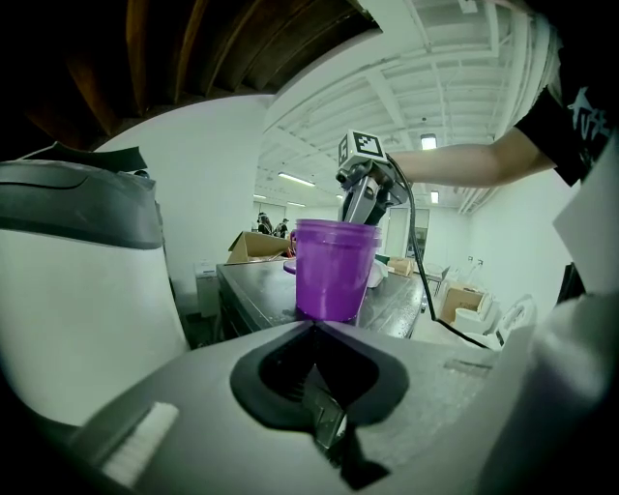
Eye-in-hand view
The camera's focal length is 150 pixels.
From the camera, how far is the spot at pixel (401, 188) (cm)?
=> about 24.2 cm
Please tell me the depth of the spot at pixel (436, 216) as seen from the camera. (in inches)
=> about 161.2 in
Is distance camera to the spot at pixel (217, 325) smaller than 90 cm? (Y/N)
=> Y
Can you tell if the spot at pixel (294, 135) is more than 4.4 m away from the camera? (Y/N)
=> N
